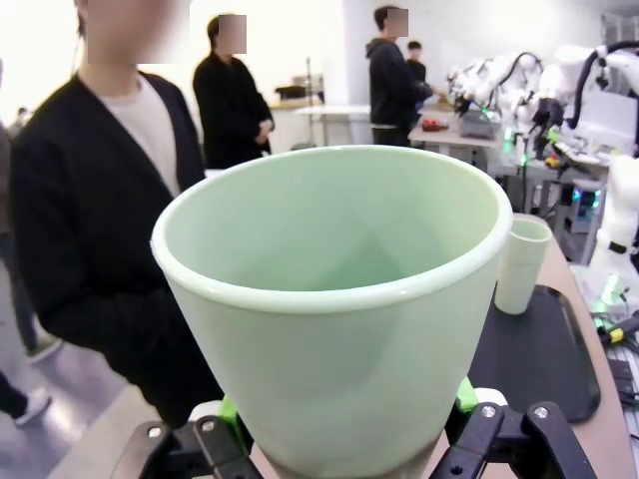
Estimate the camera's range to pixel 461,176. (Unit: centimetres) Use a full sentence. The distance between the lens and pixel 461,176 is 9.1 cm.
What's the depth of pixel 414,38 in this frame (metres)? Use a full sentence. The camera is separated from pixel 414,38 by 4.213 m.
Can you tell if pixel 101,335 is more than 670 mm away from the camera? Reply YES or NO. NO
